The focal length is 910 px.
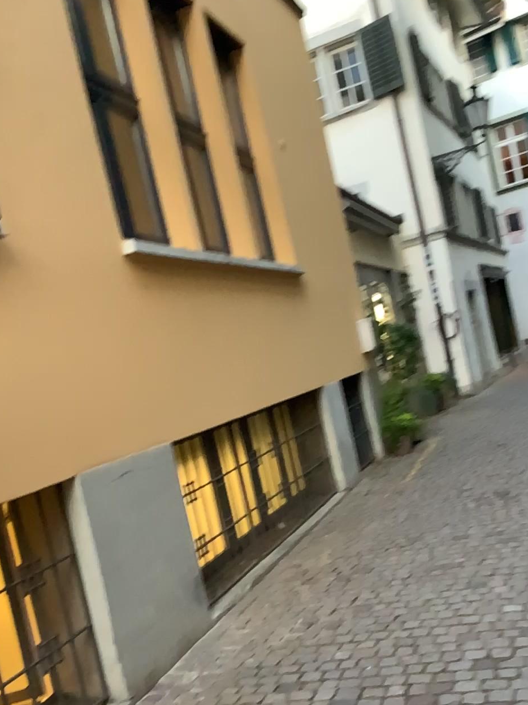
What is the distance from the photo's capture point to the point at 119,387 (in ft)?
14.9

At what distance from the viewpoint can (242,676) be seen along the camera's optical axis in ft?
13.0

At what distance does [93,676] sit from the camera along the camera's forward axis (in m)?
3.93

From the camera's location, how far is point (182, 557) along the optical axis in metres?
4.82

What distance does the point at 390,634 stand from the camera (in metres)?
4.10

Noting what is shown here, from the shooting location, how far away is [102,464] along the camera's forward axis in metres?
4.22

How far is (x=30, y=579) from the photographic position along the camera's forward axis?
12.5 feet

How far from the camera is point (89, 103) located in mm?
4960

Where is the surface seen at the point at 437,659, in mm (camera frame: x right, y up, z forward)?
(717, -1271, 3676)

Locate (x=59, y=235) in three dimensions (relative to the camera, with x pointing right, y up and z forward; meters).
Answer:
(-0.95, 0.55, 4.32)

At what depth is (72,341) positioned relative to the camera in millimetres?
4209
